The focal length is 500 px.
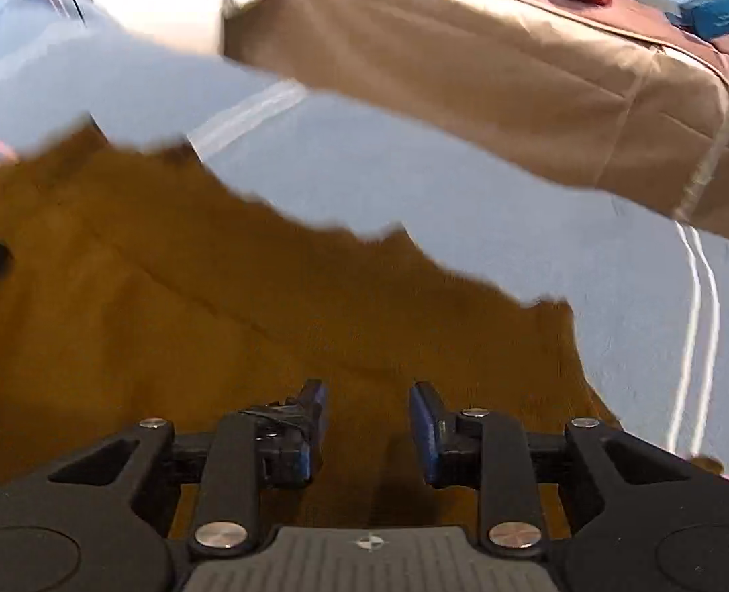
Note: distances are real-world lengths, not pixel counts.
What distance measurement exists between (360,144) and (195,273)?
0.142 m

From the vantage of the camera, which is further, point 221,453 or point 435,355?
point 435,355

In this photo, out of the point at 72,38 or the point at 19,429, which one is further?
the point at 72,38

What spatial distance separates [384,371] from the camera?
18.8cm

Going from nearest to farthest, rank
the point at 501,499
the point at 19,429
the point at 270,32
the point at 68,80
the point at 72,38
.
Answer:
the point at 501,499 < the point at 19,429 < the point at 68,80 < the point at 72,38 < the point at 270,32

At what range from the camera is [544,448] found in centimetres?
8.6

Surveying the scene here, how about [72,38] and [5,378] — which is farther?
[72,38]

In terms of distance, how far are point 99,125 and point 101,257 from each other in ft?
0.485

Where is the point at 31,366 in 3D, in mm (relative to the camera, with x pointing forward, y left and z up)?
(172, 138, -31)

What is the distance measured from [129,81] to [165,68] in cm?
3.3

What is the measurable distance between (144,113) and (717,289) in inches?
15.40

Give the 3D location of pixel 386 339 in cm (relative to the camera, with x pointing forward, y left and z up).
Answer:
(19.9, -0.9, -1.8)

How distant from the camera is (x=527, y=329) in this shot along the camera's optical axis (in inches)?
8.19

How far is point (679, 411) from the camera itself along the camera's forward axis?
186mm

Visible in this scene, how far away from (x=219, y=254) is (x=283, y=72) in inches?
38.26

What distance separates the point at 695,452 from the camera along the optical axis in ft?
0.559

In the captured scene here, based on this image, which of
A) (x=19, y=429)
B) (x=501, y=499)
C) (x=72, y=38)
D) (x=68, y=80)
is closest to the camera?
(x=501, y=499)

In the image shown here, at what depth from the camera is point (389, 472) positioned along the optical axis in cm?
15.8

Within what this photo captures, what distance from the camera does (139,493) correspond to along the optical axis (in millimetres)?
66

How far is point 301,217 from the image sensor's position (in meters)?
0.249

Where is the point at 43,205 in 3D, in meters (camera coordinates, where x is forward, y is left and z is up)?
(0.230, 0.177, 0.047)

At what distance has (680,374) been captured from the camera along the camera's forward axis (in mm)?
201

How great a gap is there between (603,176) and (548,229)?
0.710 m
